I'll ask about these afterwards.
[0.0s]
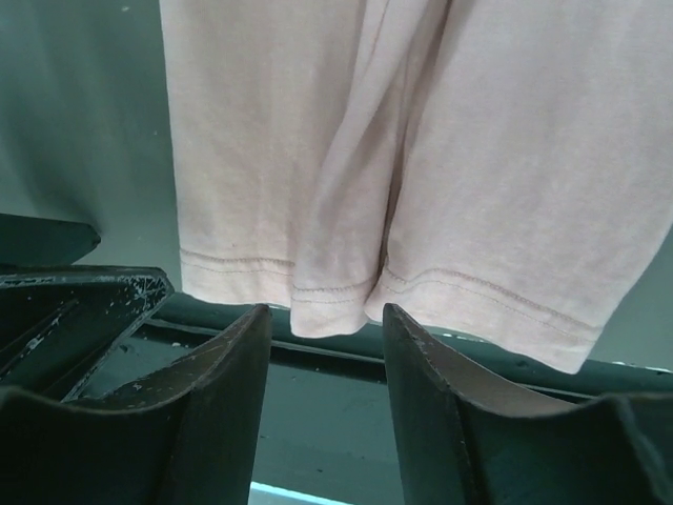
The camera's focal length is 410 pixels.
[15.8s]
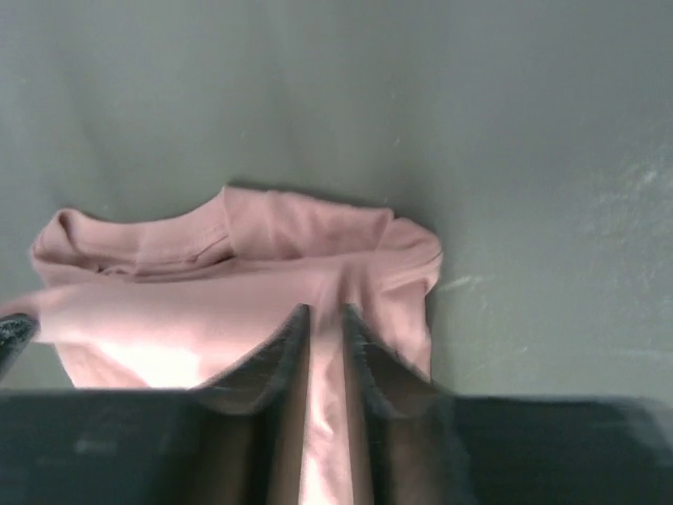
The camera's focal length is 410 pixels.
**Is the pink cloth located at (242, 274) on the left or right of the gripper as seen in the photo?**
left

